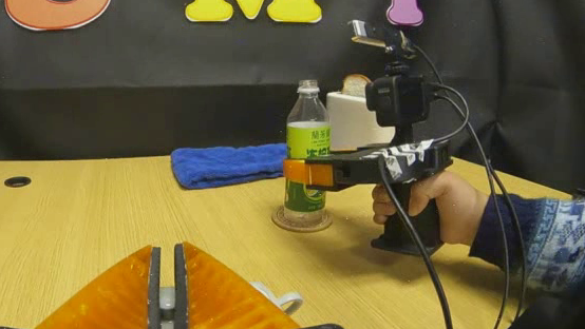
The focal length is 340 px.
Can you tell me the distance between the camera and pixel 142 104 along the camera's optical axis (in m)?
0.644

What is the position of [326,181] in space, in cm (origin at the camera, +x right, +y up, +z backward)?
(3.8, -2.1, -36.1)

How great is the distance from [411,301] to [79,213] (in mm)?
456

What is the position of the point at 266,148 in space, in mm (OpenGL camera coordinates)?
(-55, 39, -714)

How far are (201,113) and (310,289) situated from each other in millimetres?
509

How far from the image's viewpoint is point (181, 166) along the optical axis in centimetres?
58.8

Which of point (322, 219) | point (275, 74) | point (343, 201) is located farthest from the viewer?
point (275, 74)

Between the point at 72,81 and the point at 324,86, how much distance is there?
58.3 centimetres

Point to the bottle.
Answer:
(306, 147)

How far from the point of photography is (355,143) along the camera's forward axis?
2.345 ft

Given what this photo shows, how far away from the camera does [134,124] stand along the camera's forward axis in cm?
65.4

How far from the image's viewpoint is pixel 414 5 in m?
0.827

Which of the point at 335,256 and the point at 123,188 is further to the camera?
the point at 123,188

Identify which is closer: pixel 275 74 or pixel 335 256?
pixel 335 256

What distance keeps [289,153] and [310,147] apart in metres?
0.031

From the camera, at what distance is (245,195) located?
560 mm

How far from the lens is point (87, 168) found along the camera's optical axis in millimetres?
588

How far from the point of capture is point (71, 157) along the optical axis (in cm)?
62.6
